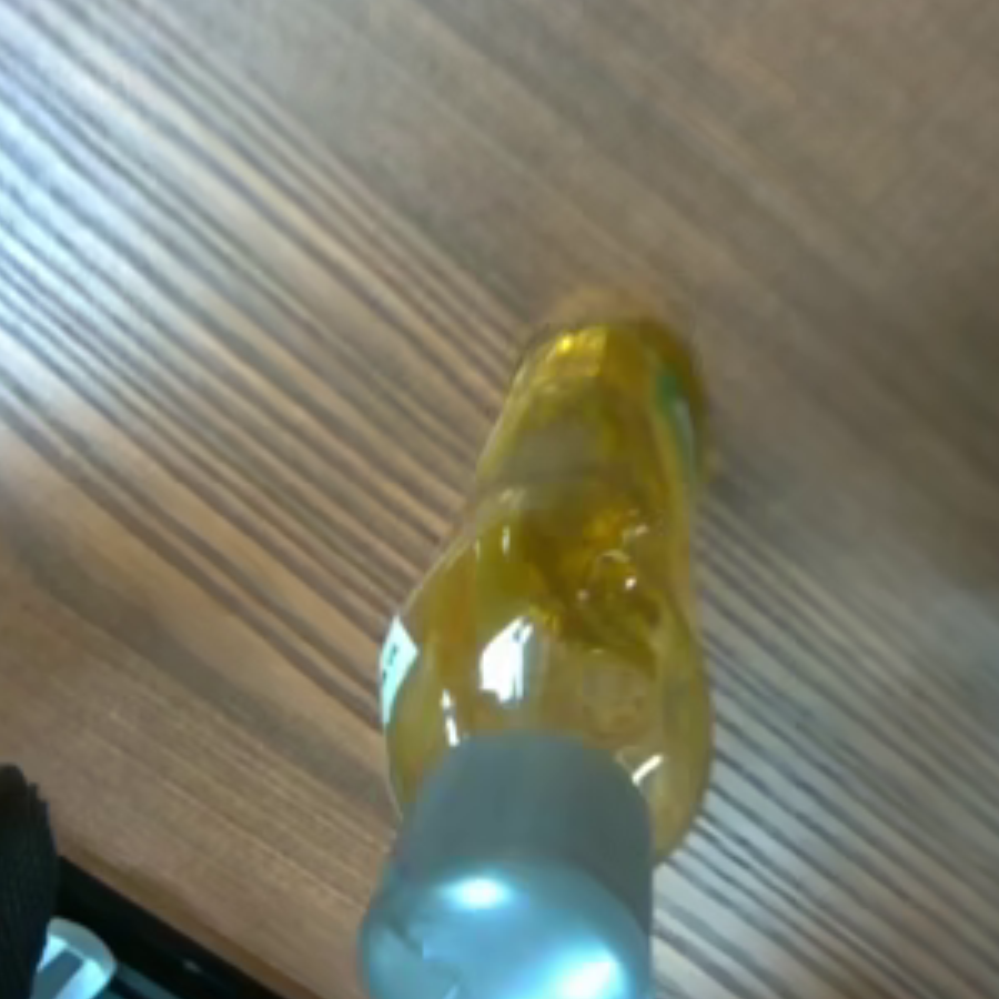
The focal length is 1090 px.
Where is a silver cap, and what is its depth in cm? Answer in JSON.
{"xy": [504, 927], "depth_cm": 10.7}
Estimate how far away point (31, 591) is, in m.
0.297
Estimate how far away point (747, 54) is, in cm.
22.8
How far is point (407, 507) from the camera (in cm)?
27.5
